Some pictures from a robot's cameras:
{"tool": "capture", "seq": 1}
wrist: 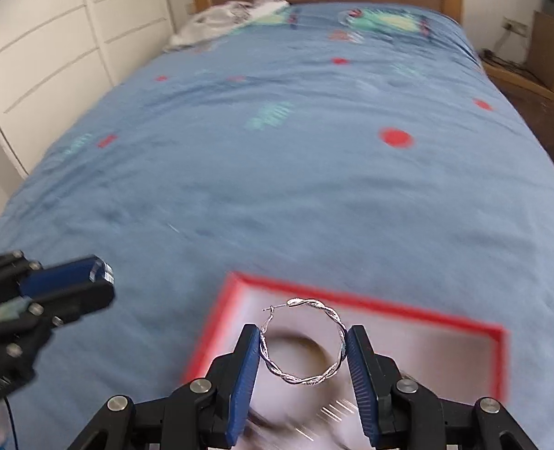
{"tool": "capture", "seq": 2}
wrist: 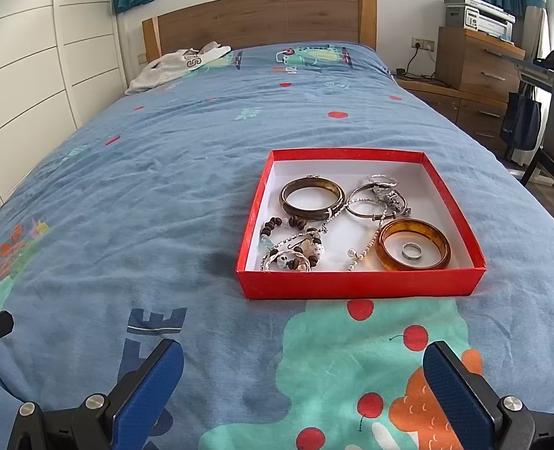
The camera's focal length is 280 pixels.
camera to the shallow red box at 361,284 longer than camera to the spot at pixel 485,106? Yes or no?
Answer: No
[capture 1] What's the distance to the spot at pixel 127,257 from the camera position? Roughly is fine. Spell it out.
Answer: Eleven inches
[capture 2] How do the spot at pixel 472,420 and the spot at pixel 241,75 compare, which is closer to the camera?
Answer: The spot at pixel 472,420
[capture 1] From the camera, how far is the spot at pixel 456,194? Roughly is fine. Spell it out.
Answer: Eleven inches
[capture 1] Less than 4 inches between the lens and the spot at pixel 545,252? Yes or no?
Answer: No
